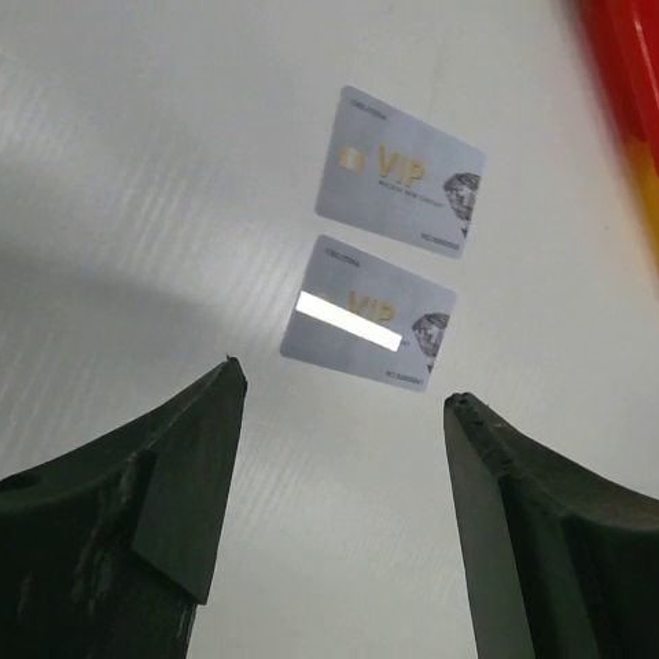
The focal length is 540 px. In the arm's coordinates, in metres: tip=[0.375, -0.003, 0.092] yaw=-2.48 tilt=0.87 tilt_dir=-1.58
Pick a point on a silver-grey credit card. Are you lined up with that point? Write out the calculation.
Silver-grey credit card: at (400, 179)
Where the gripper would land if it went straight down: (235, 346)
Error right in the picture: about 0.081 m
Error up in the picture: about 0.066 m
Picture right, in the arm's axes = (cos(yaw), sin(yaw)) = (cos(-2.48), sin(-2.48)) = (-0.789, -0.614)
Picture up, in the arm's axes = (-sin(yaw), cos(yaw)) = (0.614, -0.789)
Move = error right * picture right + error up * picture up = 0.081 * (-0.789, -0.614) + 0.066 * (0.614, -0.789) = (-0.023, -0.102) m
Target = tip + move = (0.375, -0.003) + (-0.023, -0.102) = (0.352, -0.105) m
Distance to move = sqrt((-0.023)^2 + (-0.102)^2) = 0.105 m
Lined up (within 0.02 m)? 0.105 >= 0.02, so no
